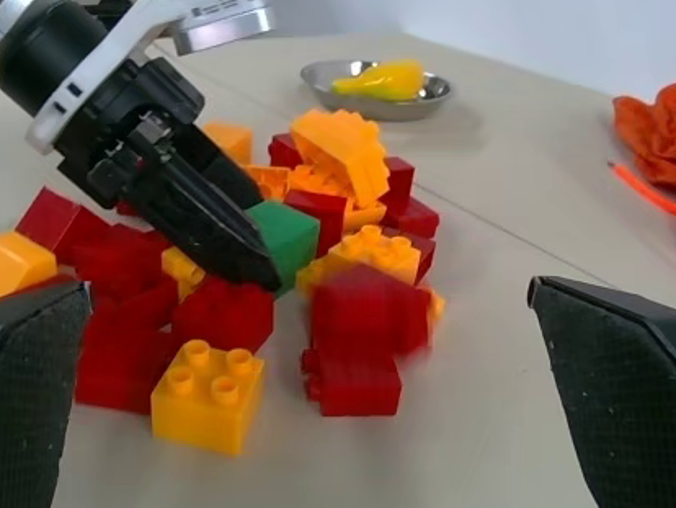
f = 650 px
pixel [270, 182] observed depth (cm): 35.8
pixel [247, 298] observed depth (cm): 25.8
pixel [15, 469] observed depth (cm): 7.0
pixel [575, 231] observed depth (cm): 40.8
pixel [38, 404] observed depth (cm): 7.7
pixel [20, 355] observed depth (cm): 7.2
